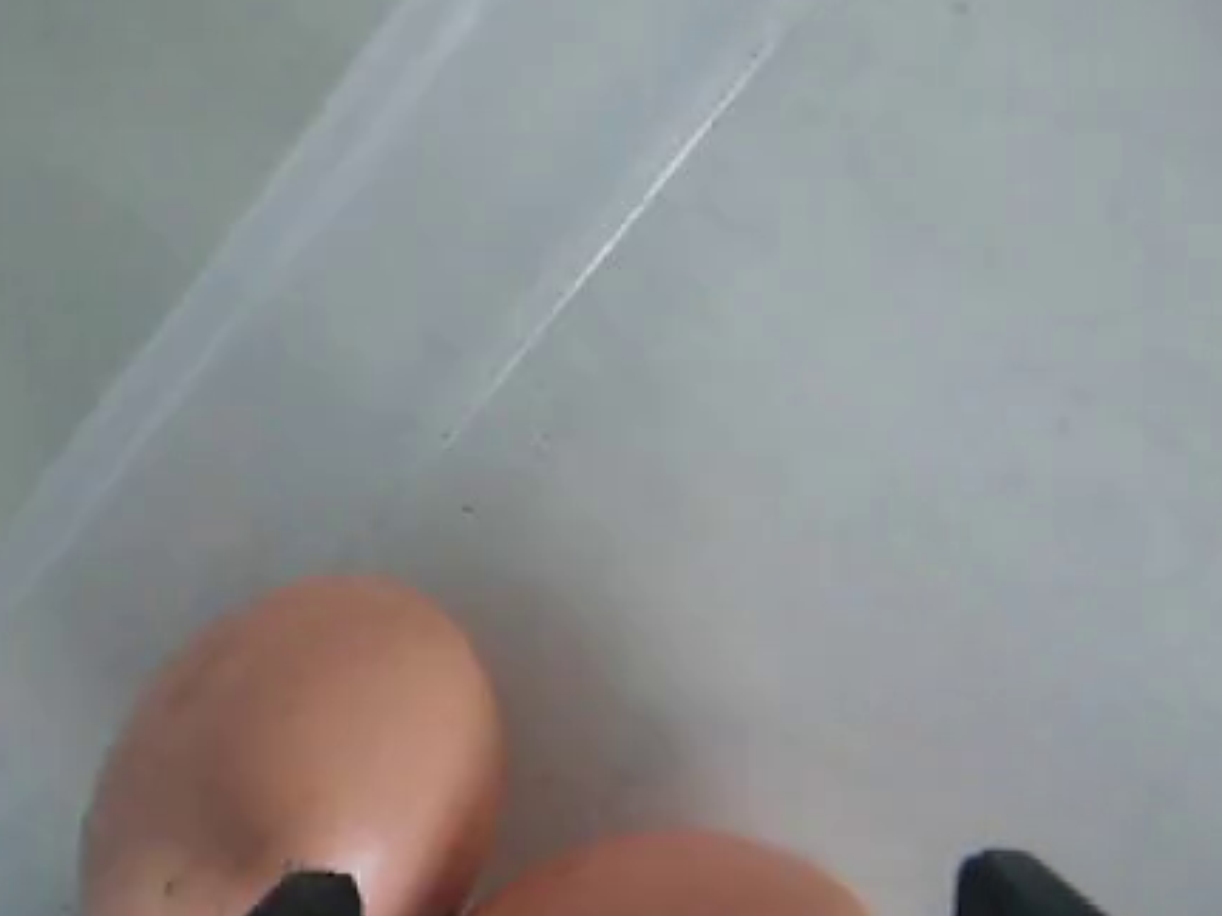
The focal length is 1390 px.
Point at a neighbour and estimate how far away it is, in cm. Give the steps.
Position in the image: (290, 761)
Edge pixels: (92, 809), (502, 773)
Apparent size = √((502 − 92)² + (809 − 773)²) = 412 px
Physical size ≈ 4.2 cm
Distance from the camera = focal length × physical size / apparent size = 1390 × 4.2 / 412 = 14.2 cm
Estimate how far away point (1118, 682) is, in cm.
16.4
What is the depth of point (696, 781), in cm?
17.6
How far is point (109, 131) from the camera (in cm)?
19.5
